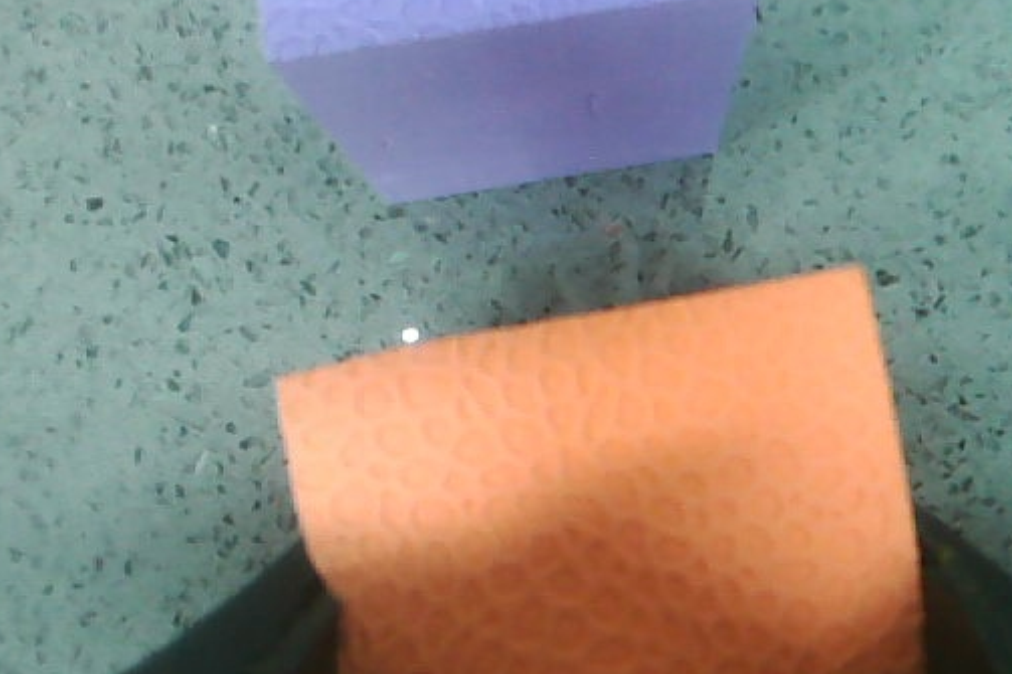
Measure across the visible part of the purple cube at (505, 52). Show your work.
Actual size ≈ 6.1 cm
Opposite edges: (266, 52), (741, 52)
Size in the image = 741 - 266 = 475 px
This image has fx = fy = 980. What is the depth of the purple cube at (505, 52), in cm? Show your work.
Distance from the camera = focal length * actual size / size in the image = 980 * 6.1 / 475 = 12.6 cm
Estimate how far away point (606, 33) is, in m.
0.124
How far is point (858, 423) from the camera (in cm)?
9.9
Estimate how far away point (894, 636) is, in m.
0.097
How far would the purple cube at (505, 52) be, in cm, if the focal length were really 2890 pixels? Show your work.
Distance from the camera = focal length * actual size / size in the image = 2890 * 6.1 / 475 = 37.1 cm
